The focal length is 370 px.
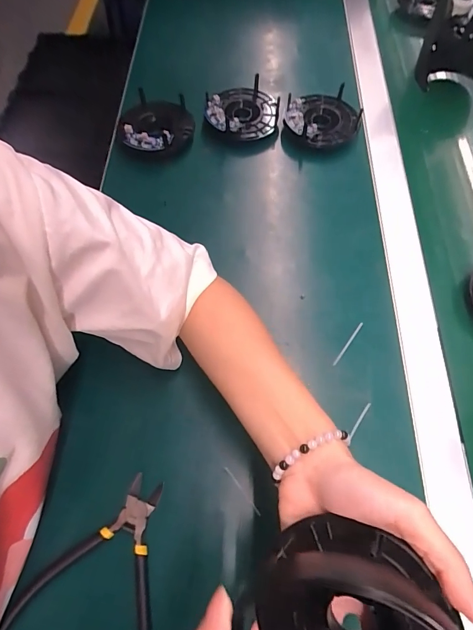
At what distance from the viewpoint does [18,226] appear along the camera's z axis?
0.201m

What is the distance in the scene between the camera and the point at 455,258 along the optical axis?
43.0 cm

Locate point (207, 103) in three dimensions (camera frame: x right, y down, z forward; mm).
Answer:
(-38, -282, 499)

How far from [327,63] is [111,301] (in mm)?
729

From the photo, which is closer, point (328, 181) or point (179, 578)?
point (179, 578)

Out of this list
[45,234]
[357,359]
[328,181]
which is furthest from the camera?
[328,181]

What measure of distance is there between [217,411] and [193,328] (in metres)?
0.084

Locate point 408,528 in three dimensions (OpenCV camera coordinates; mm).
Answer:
(84, 104, 182)

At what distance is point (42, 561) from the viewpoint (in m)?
0.300

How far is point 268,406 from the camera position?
25.6 centimetres

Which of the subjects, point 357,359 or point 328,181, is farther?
point 328,181

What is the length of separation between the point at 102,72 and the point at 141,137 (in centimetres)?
71.8

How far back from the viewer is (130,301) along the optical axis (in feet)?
0.839

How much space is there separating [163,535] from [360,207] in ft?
1.268

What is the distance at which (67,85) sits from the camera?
3.487ft

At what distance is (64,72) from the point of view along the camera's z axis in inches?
42.22

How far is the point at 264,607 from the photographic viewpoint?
22.0cm

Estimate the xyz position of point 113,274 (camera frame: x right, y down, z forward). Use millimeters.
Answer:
(-79, -26, 240)

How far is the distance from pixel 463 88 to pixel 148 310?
0.675 metres

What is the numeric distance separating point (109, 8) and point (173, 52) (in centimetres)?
88.8

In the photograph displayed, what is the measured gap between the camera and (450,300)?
0.433 m

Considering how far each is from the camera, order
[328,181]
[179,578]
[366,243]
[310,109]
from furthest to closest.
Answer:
[310,109] > [328,181] > [366,243] > [179,578]

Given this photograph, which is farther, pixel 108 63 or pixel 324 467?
pixel 108 63
